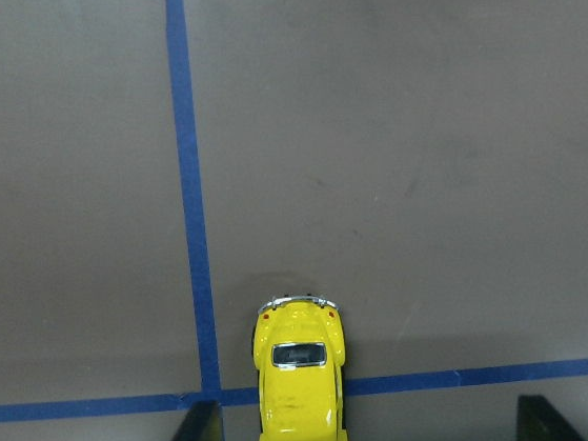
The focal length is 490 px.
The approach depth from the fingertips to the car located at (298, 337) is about 80mm.
